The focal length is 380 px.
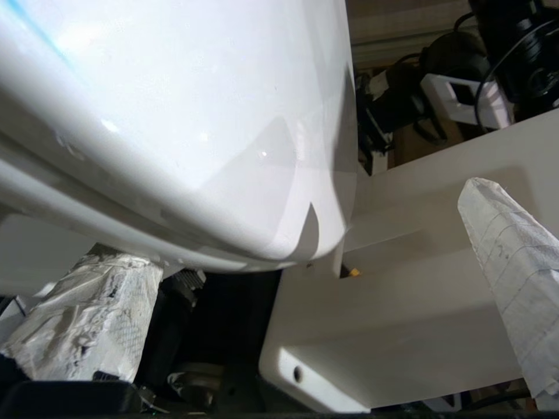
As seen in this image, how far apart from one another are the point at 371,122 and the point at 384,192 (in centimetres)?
25.7

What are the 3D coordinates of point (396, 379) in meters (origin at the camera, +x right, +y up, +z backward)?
(0.088, -0.128, -0.280)

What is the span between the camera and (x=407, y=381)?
28.0 centimetres

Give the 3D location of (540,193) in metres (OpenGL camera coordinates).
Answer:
(0.160, 0.010, -0.228)

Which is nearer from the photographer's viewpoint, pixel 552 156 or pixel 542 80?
pixel 552 156

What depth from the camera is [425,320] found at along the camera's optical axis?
0.227 m

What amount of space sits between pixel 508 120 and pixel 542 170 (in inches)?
11.76

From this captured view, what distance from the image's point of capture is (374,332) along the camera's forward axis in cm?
24.0

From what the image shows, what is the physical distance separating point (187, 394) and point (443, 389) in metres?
0.244

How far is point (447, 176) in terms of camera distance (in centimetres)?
28.8

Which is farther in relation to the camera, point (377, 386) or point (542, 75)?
point (542, 75)

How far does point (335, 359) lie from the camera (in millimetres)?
266

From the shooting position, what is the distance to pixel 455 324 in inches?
8.91

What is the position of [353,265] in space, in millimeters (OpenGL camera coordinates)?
(58, -44, -299)

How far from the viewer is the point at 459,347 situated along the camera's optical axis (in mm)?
242

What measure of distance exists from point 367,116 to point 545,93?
22.0cm

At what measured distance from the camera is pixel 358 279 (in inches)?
10.62

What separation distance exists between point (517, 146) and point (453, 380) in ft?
0.572

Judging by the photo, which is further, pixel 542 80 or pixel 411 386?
pixel 542 80

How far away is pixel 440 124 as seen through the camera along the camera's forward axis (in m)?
0.520

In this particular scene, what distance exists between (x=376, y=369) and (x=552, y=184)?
16.9 centimetres
